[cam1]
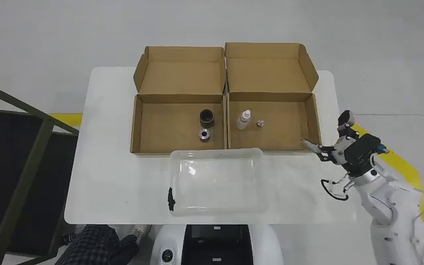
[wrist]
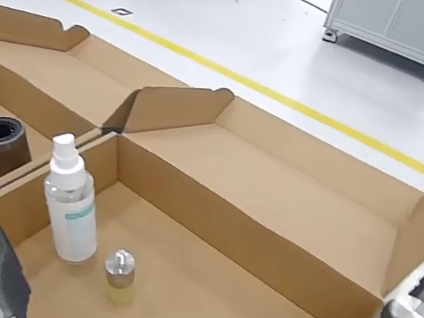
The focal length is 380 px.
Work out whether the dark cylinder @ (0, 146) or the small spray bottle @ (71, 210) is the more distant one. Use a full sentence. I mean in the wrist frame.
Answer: Of the pair the dark cylinder @ (0, 146) and the small spray bottle @ (71, 210), the one farther out is the dark cylinder.
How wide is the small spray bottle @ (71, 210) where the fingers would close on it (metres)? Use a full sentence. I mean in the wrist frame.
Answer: The width of the small spray bottle @ (71, 210) is 0.039 m.
